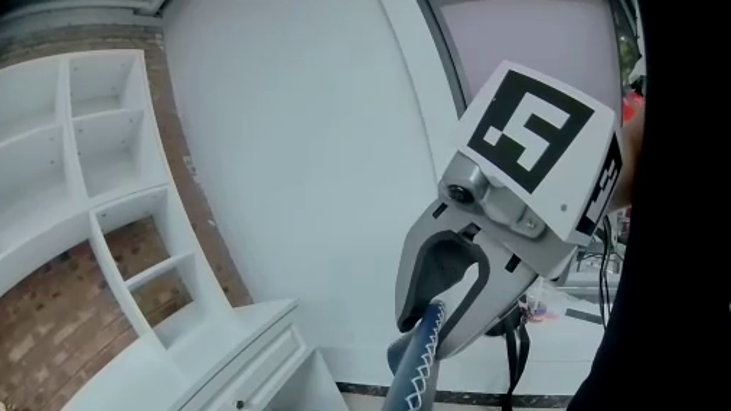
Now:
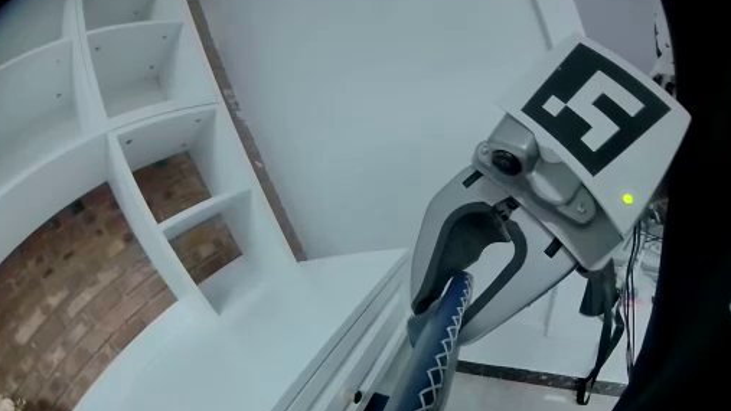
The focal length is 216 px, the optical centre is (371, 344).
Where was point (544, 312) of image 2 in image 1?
hidden
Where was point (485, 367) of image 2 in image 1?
hidden
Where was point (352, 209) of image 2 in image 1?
[283, 262]
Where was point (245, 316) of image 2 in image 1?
[183, 351]
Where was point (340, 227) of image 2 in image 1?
[277, 276]
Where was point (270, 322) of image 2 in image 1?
[195, 354]
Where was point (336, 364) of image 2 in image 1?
[225, 380]
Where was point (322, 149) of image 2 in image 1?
[257, 212]
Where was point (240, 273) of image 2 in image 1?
[189, 316]
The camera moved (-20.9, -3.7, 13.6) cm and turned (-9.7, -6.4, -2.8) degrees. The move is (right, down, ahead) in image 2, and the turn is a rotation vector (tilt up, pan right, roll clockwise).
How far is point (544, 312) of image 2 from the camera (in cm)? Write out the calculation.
In image 1: hidden, so can't triangulate
Depth by eye ≈ 66.1 cm
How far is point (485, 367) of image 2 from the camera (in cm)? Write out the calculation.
In image 1: hidden, so can't triangulate
Depth by eye ≈ 96.1 cm
